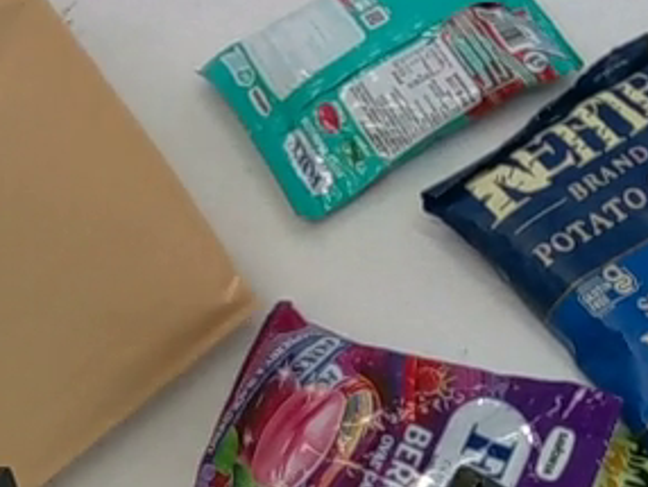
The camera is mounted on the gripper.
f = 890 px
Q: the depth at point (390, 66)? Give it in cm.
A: Close to 49.0 centimetres.
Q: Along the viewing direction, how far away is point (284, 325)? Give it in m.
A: I'd estimate 0.428 metres.
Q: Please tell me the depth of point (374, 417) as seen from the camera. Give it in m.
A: Depth: 0.373 metres.
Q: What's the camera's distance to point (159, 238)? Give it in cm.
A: About 39.3 centimetres.
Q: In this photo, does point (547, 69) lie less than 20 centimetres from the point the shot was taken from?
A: No
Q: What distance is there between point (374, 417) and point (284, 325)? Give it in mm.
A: I get 77 millimetres.
